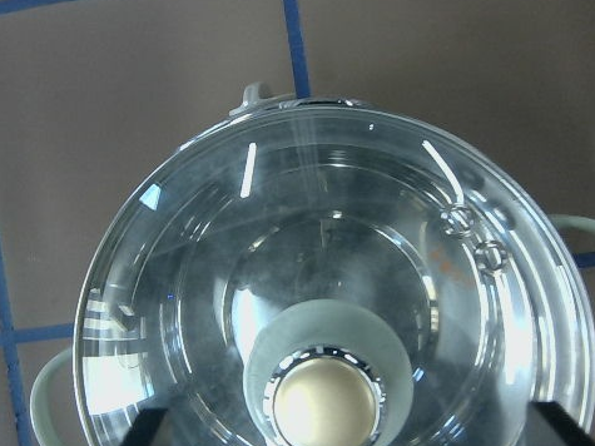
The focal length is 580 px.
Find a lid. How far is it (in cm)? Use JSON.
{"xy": [346, 357], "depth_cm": 21.3}
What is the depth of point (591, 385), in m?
0.257
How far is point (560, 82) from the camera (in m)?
0.389
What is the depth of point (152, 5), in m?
0.408
